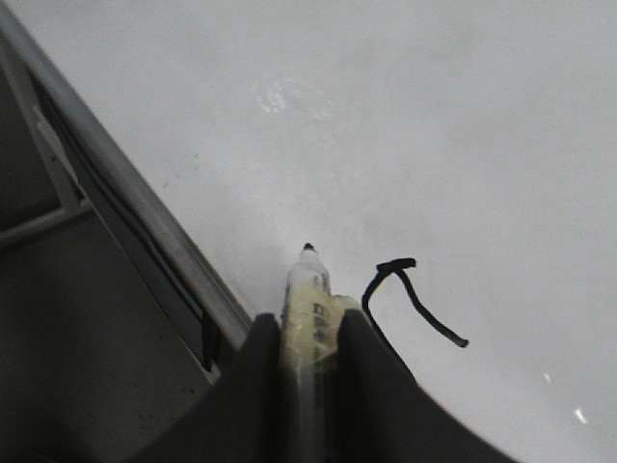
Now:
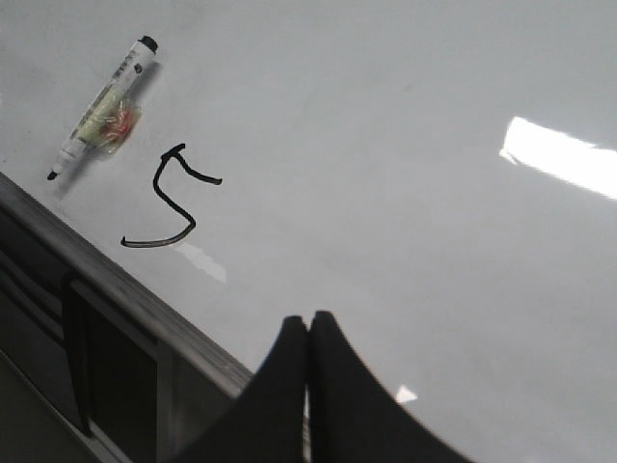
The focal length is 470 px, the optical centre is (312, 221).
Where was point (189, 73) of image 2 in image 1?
[436, 145]
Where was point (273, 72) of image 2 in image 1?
[586, 192]
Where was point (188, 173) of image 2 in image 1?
[417, 309]
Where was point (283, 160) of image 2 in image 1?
[578, 353]
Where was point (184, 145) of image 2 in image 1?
[414, 261]
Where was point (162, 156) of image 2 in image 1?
[379, 266]
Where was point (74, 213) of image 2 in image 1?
[254, 300]
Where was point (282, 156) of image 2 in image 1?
[578, 345]
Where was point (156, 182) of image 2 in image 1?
[366, 303]
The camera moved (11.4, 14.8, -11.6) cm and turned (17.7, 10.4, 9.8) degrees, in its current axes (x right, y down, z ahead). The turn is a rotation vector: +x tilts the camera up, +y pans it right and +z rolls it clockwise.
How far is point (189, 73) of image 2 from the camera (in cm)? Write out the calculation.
Match in image 1: (436, 145)
Lens distortion: small
With the camera's turn undone = (436, 145) rotated by (-17.7, -10.4, -9.8) degrees = (345, 279)
Shift in y = 279 − 73 = 206 px
Pixels from centre = 279 − 221 = 58 px
Depth = (focal length × move down − pixels from centre × move ahead) / shift = (470 × 14.8 − 58 × (-11.6)) / 206 = (6956 − (-672.8)) / 206 = 7628.8 / 206 = 37.0 cm
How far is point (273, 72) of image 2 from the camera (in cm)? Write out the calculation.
Match in image 1: (586, 192)
Lens distortion: small
With the camera's turn undone = (586, 192) rotated by (-17.7, -10.4, -9.8) degrees = (488, 299)
Shift in y = 299 − 72 = 227 px
Pixels from centre = 299 − 221 = 78 px
Depth = (focal length × move down − pixels from centre × move ahead) / shift = (470 × 14.8 − 78 × (-11.6)) / 227 = (6956 − (-904.8)) / 227 = 7860.8 / 227 = 34.6 cm
